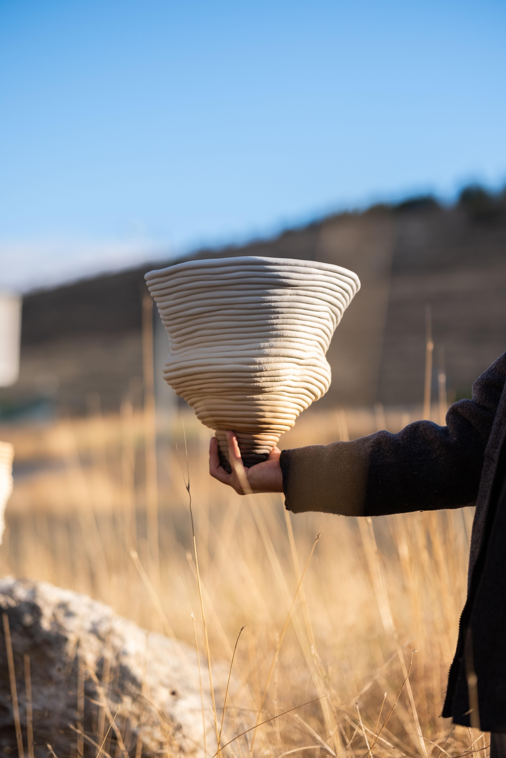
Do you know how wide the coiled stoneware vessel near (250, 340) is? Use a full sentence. Width-wise, the coiled stoneware vessel near (250, 340) comes in at 0.30 m.
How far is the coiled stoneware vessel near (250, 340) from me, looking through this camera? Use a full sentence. Measured from the camera, the coiled stoneware vessel near (250, 340) is 1.23 m away.
